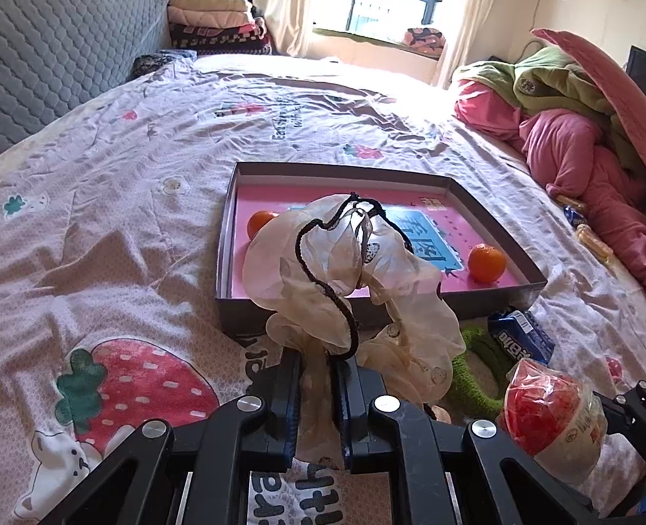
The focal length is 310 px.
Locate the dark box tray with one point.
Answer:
(376, 312)

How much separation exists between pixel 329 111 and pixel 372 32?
3156 millimetres

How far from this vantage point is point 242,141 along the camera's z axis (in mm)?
457

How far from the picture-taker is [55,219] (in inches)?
9.82

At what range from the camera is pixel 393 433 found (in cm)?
7.0

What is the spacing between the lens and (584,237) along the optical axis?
0.424m

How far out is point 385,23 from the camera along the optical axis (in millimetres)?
2664

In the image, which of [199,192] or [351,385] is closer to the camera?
[351,385]

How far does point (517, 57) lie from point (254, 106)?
11.325ft

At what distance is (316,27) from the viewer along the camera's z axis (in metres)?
2.253

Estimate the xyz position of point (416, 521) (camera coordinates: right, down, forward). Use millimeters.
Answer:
(18, 48, 41)

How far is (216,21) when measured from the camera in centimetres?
131.5

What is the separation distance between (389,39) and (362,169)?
3092mm

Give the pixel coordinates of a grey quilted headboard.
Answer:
(13, 51)

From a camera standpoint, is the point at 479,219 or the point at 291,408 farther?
the point at 479,219

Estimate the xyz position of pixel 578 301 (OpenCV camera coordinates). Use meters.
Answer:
(0.330, 0.051, 0.302)

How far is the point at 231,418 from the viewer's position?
0.073 m

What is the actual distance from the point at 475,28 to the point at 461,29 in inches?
7.13

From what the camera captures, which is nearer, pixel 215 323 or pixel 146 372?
pixel 146 372
